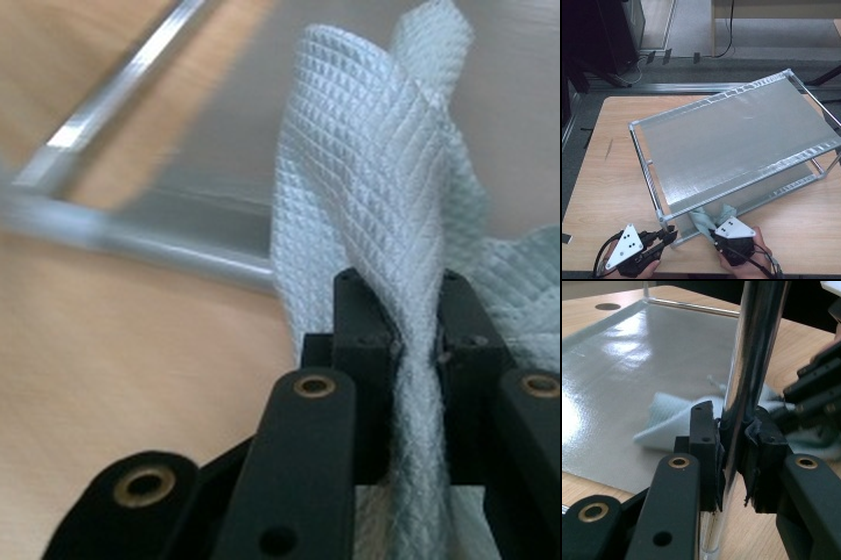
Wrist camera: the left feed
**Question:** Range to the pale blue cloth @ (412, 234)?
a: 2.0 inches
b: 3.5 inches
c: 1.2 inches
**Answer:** b: 3.5 inches

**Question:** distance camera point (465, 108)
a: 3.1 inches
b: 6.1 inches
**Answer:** b: 6.1 inches

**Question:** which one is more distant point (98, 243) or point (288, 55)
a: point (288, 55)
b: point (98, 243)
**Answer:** a: point (288, 55)

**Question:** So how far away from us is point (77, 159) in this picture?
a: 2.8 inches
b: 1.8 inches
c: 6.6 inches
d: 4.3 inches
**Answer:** c: 6.6 inches

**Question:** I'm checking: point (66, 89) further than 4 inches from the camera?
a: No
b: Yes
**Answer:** b: Yes

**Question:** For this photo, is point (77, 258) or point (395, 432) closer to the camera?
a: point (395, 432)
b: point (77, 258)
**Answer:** a: point (395, 432)

